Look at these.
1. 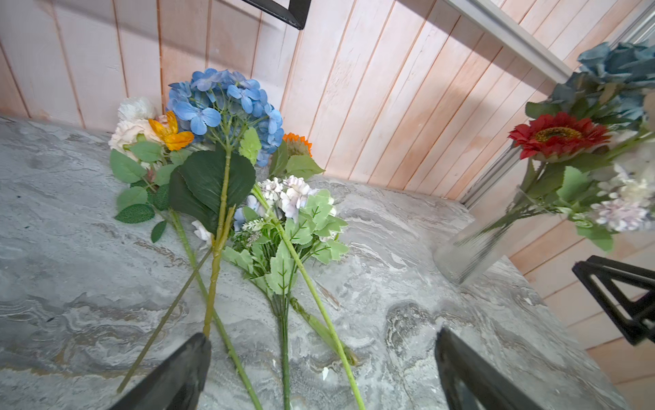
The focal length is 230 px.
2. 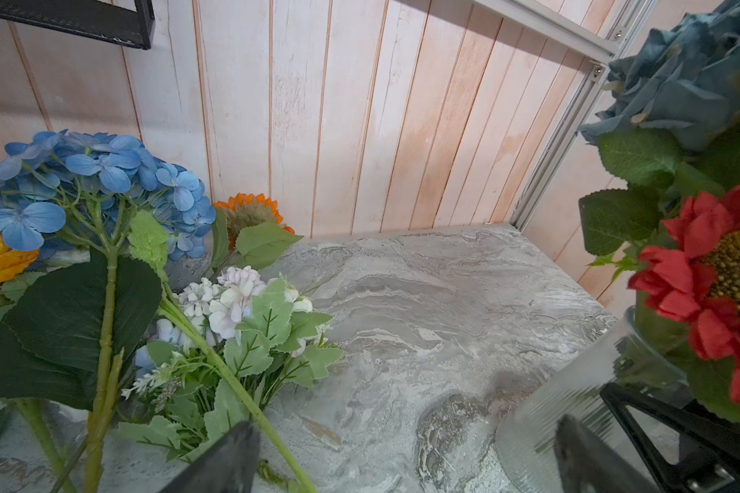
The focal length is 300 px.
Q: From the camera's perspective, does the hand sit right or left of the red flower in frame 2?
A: left
